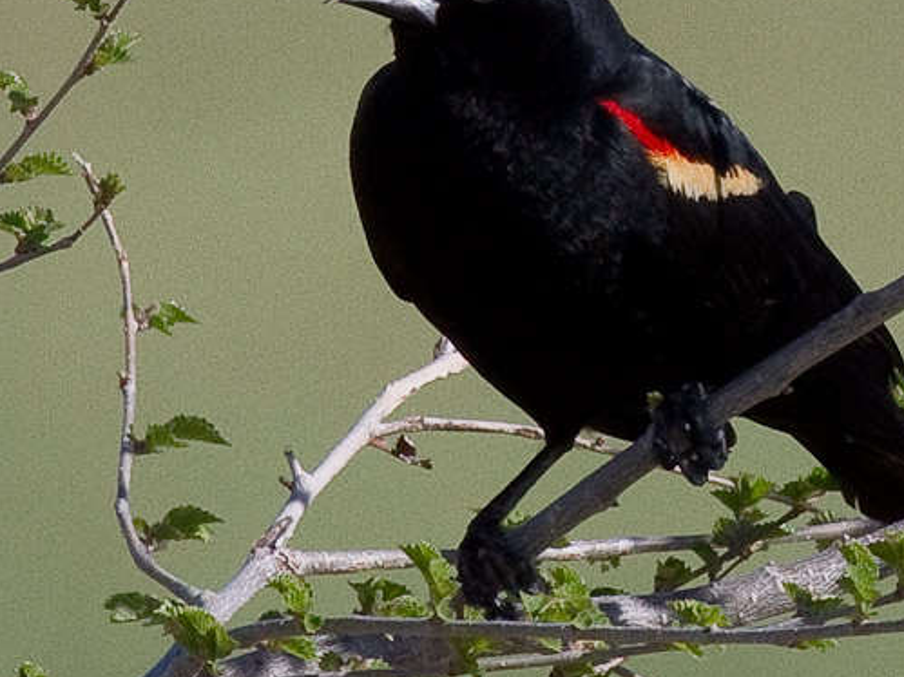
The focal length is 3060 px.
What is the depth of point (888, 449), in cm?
76.8
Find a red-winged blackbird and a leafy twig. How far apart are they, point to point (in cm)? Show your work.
Red-winged blackbird: pixel (604, 234), depth ≈ 72.5 cm
Leafy twig: pixel (131, 419), depth ≈ 59.2 cm
Gap across the image ≈ 10.5 cm
Depth gap = 72.5 - 59.2 = 13.3 cm
Straight-line distance = √(gap across the image² + depth gap²) = √(10.5² + 13.3²) = 16.9 cm
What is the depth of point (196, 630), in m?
0.52
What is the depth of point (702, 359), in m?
0.75
